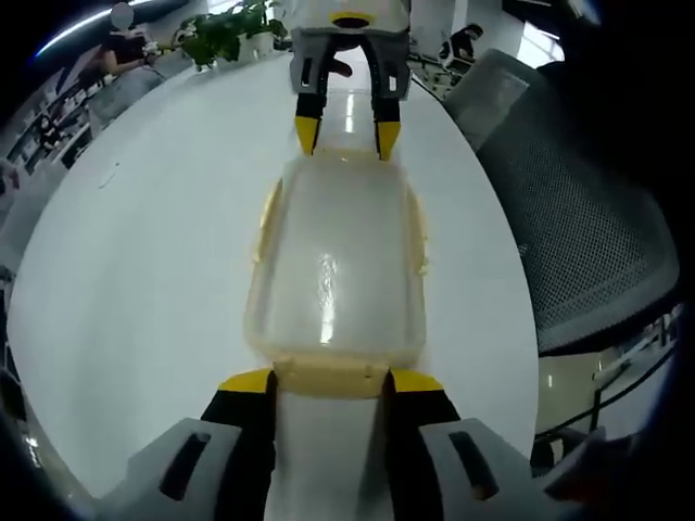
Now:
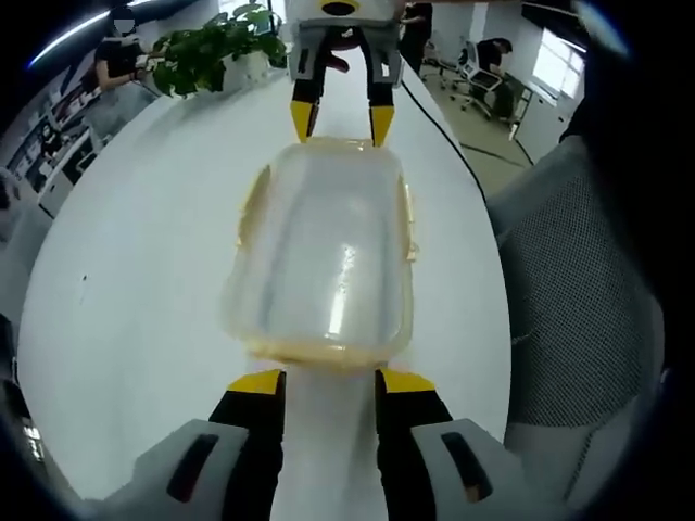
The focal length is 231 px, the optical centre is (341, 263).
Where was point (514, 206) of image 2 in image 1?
[462, 99]
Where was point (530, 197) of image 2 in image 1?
[471, 89]
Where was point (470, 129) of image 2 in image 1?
hidden
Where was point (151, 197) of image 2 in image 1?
[188, 111]
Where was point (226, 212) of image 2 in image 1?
[259, 101]
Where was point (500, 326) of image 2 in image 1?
[462, 143]
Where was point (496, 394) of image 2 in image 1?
[476, 173]
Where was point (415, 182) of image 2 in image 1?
hidden
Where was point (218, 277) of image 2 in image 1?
[256, 120]
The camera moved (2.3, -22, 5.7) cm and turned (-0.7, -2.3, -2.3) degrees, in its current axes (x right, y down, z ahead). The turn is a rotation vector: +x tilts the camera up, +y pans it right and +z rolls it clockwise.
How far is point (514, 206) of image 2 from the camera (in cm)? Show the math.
In image 1: (462, 99)
Lens distortion: too large to triangulate
Estimated depth ≈ 22.7 cm
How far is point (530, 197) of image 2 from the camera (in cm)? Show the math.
In image 1: (471, 89)
Lens distortion: too large to triangulate
Estimated depth ≈ 20.1 cm
